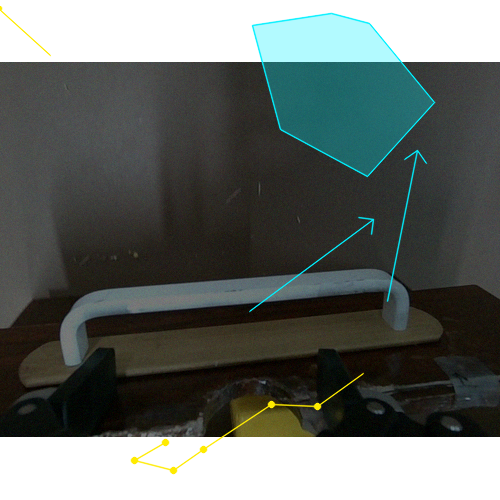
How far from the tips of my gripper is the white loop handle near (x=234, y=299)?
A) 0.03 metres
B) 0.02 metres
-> A
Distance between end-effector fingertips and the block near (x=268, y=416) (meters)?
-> 0.04 metres
